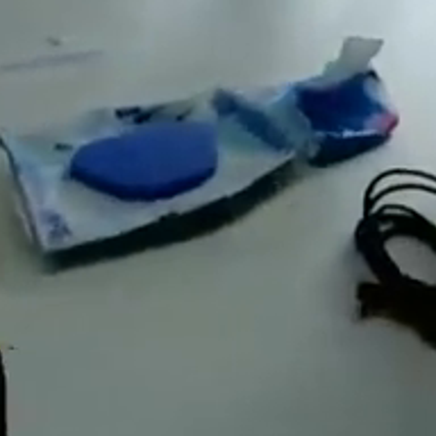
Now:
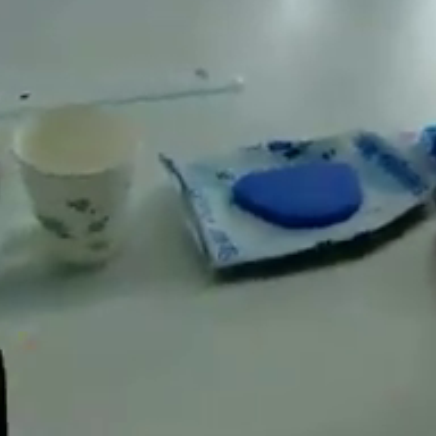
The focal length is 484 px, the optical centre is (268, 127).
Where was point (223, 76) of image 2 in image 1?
[78, 44]
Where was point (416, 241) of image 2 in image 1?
[287, 206]
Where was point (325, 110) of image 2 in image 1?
[184, 70]
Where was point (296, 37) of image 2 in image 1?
out of view
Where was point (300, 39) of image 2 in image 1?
[163, 1]
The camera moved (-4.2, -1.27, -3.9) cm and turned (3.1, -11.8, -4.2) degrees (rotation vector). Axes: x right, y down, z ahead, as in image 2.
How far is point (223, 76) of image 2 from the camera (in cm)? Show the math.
Match in image 1: (78, 44)
Lens distortion: too large to triangulate
Depth by eye ≈ 52.5 cm
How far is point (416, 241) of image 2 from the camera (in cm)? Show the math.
Match in image 1: (287, 206)
Lens distortion: too large to triangulate
Depth by eye ≈ 35.4 cm
